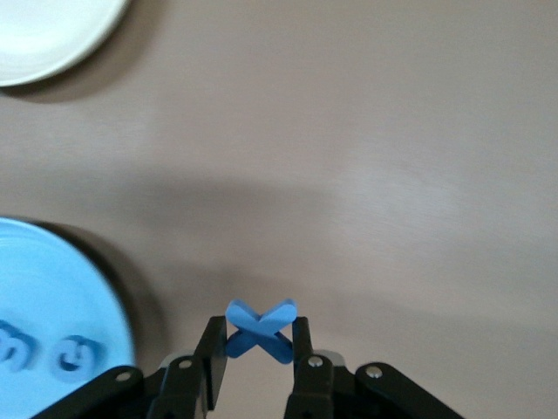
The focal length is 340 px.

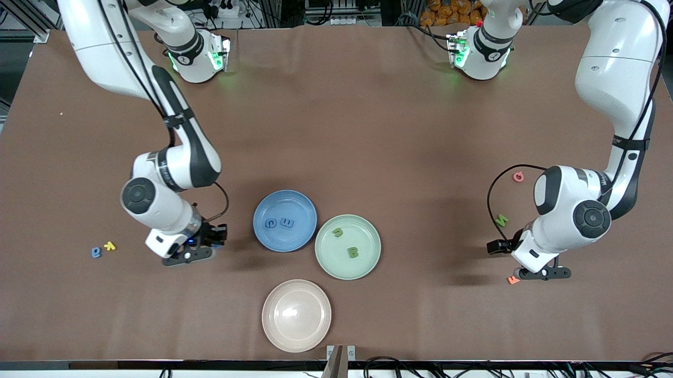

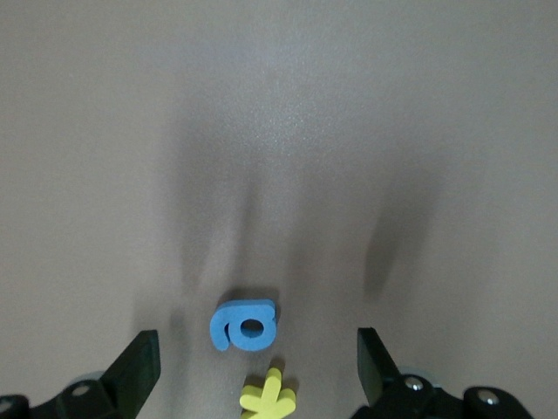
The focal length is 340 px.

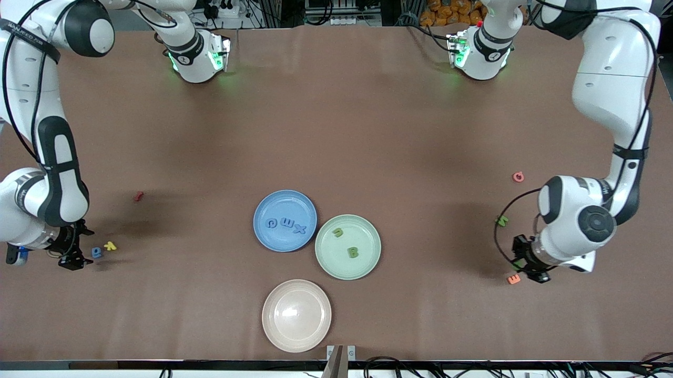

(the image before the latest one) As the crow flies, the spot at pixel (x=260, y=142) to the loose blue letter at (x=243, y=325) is 91mm.
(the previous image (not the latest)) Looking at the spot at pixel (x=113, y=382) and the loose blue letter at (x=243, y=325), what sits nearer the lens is the spot at pixel (x=113, y=382).
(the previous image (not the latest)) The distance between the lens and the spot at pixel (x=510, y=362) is 168mm.
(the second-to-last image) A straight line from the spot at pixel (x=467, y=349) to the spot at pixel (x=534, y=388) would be 40mm long.
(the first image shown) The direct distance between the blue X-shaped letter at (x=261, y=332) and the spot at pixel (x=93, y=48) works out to 232mm.
